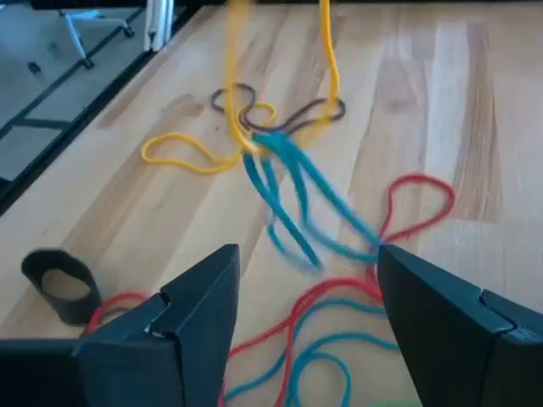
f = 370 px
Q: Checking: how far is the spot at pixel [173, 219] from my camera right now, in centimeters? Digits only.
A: 23.3
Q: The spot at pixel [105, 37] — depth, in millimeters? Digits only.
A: 2559
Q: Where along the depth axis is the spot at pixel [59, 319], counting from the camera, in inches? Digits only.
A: 7.8
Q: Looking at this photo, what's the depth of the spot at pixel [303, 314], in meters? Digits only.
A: 0.179
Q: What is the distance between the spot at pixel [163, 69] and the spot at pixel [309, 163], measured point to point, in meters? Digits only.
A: 0.206
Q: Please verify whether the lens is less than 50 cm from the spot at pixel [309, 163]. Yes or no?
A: yes
